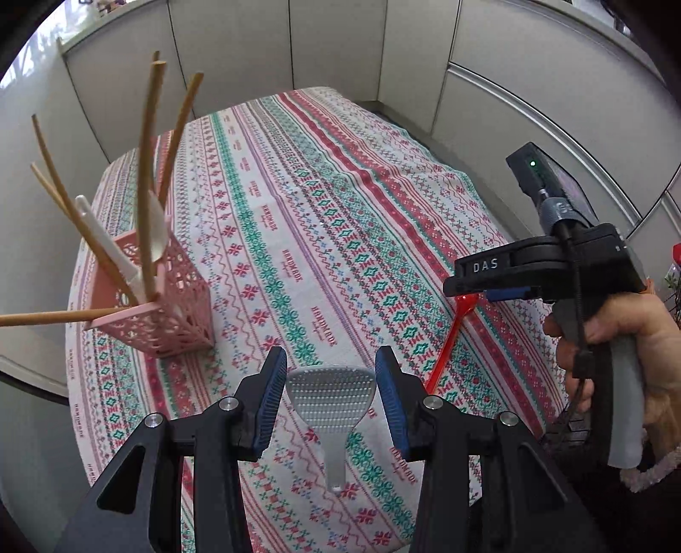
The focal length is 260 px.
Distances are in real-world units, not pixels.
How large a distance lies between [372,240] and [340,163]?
0.149m

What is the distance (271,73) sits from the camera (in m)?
0.727

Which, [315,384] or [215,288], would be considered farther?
[215,288]

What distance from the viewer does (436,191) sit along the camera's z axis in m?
0.325

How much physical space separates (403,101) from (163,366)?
1.182 metres

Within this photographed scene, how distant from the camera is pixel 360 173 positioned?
327 millimetres

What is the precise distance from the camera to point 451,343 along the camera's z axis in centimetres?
22.8

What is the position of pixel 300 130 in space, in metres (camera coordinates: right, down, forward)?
(-0.057, -0.280, 0.405)

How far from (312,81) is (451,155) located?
2.070 feet

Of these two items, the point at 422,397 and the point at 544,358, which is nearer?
the point at 422,397

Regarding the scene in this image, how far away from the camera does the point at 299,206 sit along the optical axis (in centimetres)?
30.2

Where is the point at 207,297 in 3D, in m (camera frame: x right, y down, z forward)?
(-0.124, 0.010, 0.236)

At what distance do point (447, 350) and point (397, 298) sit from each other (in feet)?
0.231

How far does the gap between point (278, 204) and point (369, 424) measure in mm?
257

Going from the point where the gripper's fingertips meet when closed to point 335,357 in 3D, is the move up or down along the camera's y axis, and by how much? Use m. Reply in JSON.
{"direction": "down", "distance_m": 0.026}

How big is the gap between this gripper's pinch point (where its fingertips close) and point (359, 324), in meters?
0.109

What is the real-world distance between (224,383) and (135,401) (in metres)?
0.107

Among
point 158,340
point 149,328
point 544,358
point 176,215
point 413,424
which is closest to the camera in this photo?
point 413,424

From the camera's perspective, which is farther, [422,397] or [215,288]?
[215,288]

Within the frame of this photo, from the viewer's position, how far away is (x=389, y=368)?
102 mm

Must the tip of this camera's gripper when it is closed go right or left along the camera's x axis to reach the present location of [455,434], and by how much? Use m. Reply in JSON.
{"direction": "right", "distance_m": 0.035}

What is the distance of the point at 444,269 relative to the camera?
267mm

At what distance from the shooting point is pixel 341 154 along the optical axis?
14.48 inches

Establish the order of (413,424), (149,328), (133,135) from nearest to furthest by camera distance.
(413,424) → (149,328) → (133,135)

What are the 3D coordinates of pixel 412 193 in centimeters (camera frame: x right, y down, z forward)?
(10.6, -12.5, 32.2)

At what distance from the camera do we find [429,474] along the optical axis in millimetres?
51

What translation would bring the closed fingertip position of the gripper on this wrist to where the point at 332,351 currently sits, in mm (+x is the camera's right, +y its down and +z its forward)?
(0, 21, 93)
